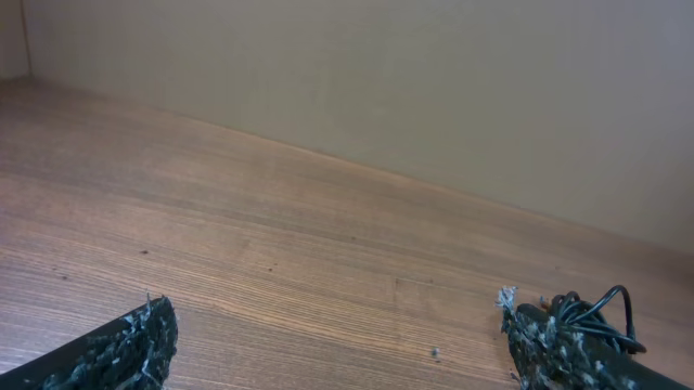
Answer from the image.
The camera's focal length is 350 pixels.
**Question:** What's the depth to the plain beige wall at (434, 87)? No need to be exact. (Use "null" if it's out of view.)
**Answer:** About 57 centimetres

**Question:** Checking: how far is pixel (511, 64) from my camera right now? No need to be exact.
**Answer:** About 54 centimetres

